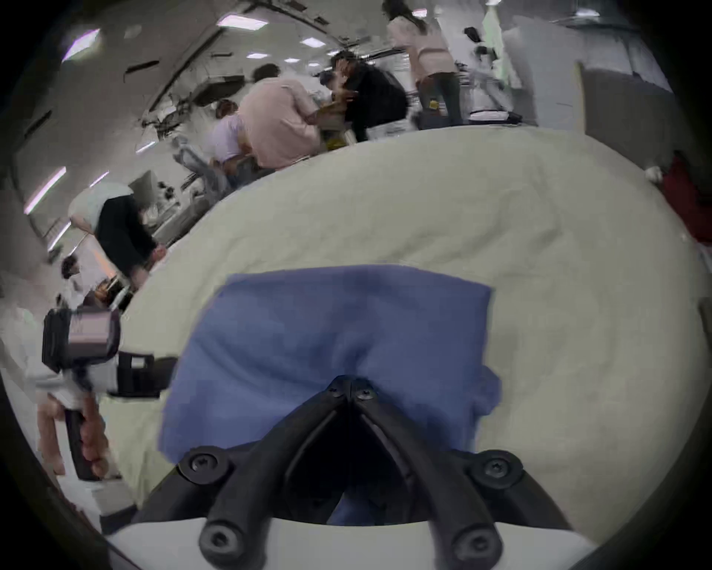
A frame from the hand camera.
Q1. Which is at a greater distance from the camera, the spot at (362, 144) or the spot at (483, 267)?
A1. the spot at (362, 144)

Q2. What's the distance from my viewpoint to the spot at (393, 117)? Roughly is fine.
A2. 139cm

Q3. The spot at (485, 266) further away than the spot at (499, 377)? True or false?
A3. true

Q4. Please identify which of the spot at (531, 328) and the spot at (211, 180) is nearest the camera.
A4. the spot at (531, 328)

